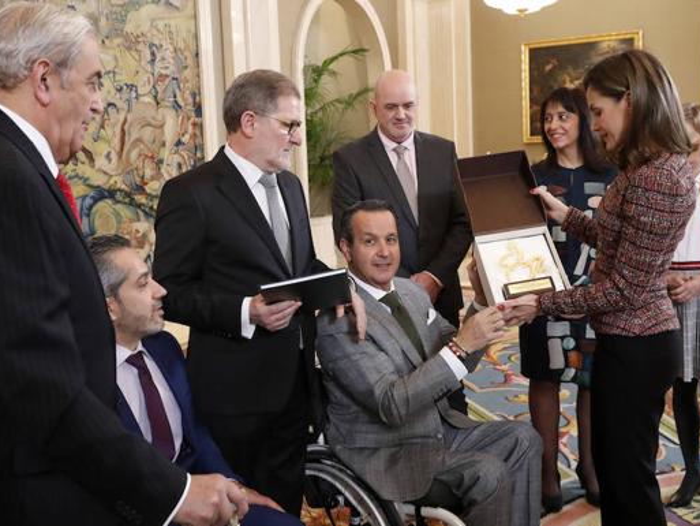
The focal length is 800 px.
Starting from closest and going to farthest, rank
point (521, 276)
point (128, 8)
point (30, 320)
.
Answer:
point (30, 320)
point (521, 276)
point (128, 8)

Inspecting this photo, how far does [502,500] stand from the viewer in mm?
2587

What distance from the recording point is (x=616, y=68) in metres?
2.43

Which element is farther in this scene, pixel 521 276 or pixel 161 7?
pixel 161 7

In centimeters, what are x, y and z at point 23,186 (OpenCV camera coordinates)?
(-54, -13, 132)

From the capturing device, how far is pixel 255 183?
8.99 ft

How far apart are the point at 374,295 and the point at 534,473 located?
81cm

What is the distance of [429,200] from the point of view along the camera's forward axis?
3.81 meters

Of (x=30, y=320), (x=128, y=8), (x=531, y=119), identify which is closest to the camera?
(x=30, y=320)

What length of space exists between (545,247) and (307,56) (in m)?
7.49

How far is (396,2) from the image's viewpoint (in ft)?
30.6

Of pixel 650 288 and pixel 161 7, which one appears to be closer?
pixel 650 288

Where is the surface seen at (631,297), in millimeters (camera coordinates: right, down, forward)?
(838, 102, 2415)

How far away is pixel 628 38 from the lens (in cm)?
991

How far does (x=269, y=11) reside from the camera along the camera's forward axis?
6796 mm

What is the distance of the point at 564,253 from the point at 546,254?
0.83 m

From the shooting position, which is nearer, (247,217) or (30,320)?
(30,320)

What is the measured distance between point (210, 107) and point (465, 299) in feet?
13.5

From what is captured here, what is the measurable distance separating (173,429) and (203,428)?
122 millimetres

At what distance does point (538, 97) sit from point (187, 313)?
28.7 ft

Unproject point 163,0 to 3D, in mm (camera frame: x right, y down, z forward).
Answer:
(-1330, -1865, 5692)

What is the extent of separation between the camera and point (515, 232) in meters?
2.92

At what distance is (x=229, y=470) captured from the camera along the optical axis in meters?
2.39
